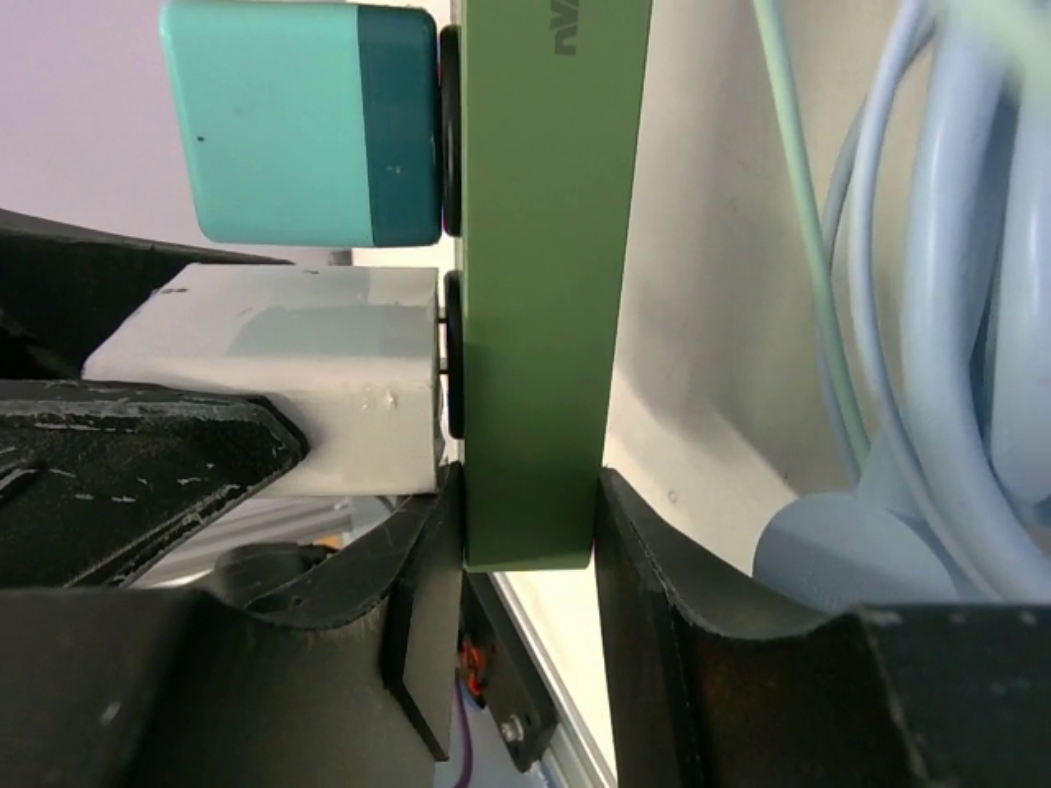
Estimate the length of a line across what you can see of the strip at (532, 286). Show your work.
Real size ~ 2.8 cm
Opposite edges: (463, 286), (621, 286)
Size in pixels = 621 - 463 = 158 px
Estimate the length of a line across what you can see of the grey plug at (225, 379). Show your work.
Real size ~ 5.6 cm
Opposite edges: (82, 377), (437, 383)
Size in pixels = sqrt((437 - 82)**2 + (383 - 377)**2) = 355 px
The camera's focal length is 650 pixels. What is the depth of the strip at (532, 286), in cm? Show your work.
Depth = focal length * real size / size in pixels = 650 * 2.8 / 158 = 11.5 cm
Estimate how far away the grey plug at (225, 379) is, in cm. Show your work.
Depth = focal length * real size / size in pixels = 650 * 5.6 / 355 = 10.3 cm
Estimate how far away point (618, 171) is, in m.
0.108
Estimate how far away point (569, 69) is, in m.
0.100
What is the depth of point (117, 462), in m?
0.097
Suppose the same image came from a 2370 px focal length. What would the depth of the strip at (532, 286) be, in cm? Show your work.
Depth = focal length * real size / size in pixels = 2370 * 2.8 / 158 = 42.0 cm
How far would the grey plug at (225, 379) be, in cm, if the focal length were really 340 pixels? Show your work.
Depth = focal length * real size / size in pixels = 340 * 5.6 / 355 = 5.4 cm
